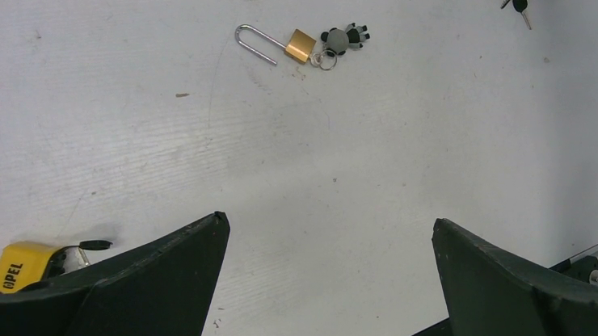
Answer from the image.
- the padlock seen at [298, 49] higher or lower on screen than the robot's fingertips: Higher.
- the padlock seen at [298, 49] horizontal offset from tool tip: Left by 4.5cm.
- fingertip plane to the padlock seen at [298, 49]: 27.6cm.
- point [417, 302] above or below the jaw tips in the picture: Below.
